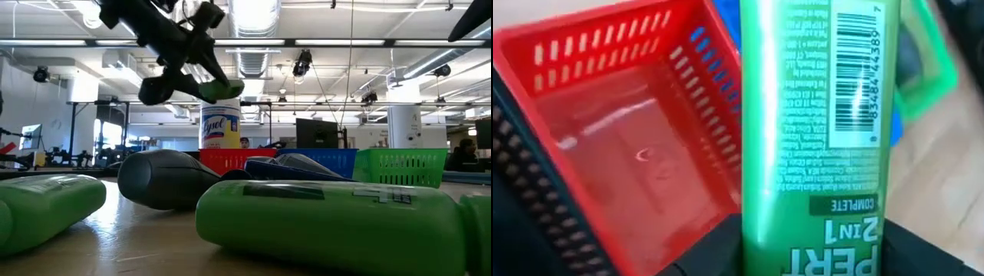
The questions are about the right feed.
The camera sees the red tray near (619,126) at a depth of 23 cm.
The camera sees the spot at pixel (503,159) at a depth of 18 cm.
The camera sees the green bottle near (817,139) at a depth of 8 cm.
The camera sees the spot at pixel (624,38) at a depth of 21 cm.
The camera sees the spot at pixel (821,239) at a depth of 8 cm.
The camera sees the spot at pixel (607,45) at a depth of 21 cm.
